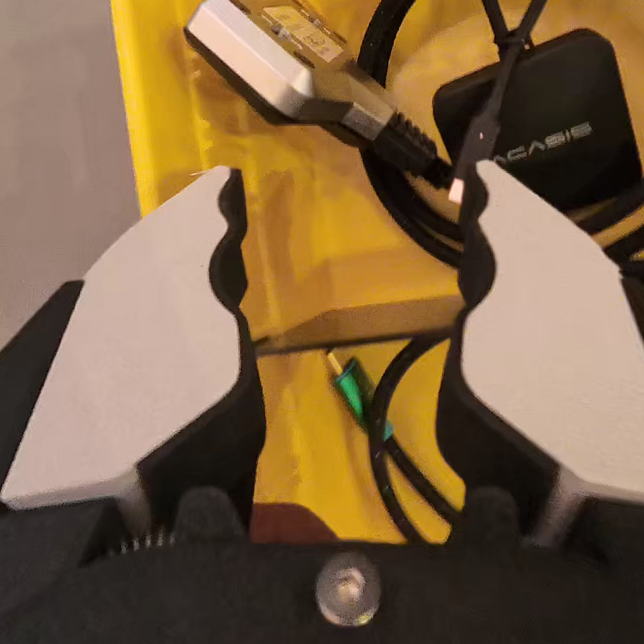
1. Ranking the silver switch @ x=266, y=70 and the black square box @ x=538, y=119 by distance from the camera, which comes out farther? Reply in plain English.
The more distant is the black square box.
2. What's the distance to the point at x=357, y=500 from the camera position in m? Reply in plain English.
I'd estimate 0.240m.
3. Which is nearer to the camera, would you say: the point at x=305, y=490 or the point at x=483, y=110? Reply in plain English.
The closer one is the point at x=483, y=110.
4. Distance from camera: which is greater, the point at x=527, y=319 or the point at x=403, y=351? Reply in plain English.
Farther: the point at x=403, y=351
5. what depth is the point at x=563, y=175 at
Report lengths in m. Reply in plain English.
The point at x=563, y=175 sits about 0.181m away.
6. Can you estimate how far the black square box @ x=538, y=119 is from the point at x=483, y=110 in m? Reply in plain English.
The distance is about 0.023m.
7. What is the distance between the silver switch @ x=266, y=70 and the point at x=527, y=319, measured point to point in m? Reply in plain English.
It comes to 0.092m.
